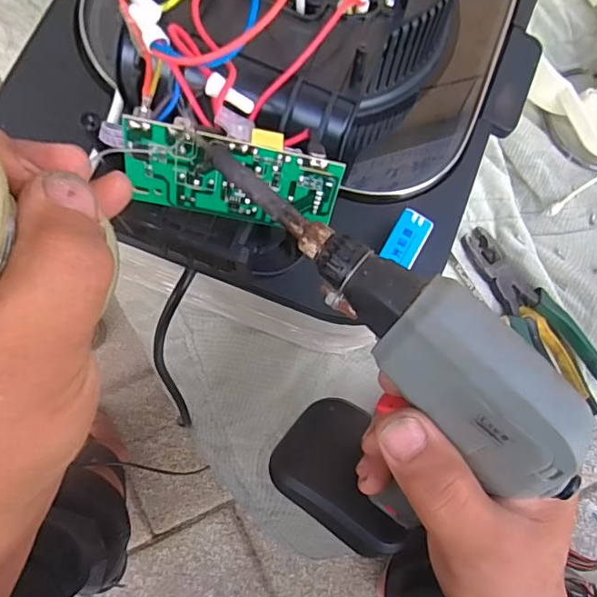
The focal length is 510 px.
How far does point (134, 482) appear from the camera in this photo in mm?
827

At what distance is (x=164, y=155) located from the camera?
222mm

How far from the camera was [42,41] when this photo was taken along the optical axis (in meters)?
0.333

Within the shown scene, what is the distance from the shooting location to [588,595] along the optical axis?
2.175 ft

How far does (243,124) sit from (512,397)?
0.513 feet

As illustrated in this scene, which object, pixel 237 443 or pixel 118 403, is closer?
pixel 237 443

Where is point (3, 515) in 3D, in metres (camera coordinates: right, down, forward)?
(-0.101, 0.076, 0.182)

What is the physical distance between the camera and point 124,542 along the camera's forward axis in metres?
0.708

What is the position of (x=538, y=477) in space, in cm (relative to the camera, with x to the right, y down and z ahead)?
(8.9, 6.6, 17.1)

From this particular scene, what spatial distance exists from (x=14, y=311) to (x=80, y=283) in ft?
0.063

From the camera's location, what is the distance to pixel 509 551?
18.2 centimetres

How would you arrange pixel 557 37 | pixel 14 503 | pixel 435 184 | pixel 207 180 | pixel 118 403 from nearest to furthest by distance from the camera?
1. pixel 14 503
2. pixel 207 180
3. pixel 435 184
4. pixel 557 37
5. pixel 118 403

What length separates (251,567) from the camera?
79.8cm

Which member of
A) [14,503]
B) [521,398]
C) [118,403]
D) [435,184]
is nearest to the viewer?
[521,398]

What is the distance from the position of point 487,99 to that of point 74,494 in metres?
0.533

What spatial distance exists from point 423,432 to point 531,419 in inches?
1.67

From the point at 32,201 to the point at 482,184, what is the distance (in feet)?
1.388

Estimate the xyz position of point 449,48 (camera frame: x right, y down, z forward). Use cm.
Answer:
(10.1, -16.3, 33.9)

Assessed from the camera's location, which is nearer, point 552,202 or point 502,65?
point 502,65

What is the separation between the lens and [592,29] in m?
0.547

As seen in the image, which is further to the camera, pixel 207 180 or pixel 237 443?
pixel 237 443

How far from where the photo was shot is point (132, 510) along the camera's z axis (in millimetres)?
815

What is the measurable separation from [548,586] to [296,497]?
0.138 meters
